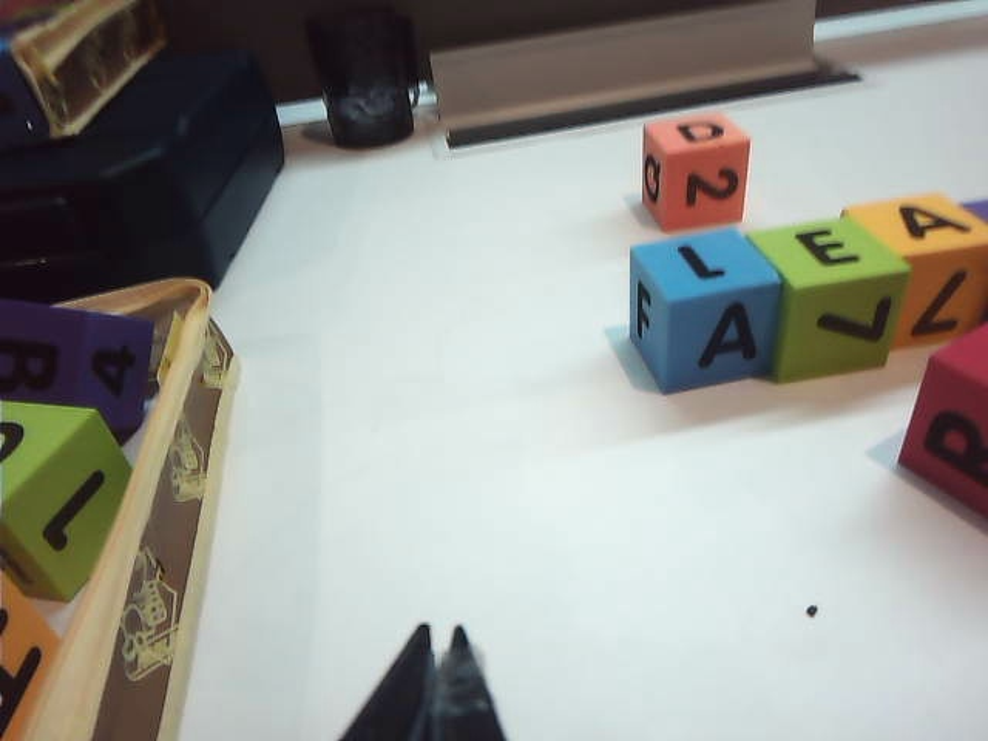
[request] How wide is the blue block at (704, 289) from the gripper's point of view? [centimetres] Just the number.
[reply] 6.9
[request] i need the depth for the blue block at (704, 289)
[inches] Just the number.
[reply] 11.4
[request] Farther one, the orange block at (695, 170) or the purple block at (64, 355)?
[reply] orange block
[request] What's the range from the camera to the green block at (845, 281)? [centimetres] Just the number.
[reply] 28.5
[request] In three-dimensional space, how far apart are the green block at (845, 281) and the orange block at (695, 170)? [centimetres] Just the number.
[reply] 15.8
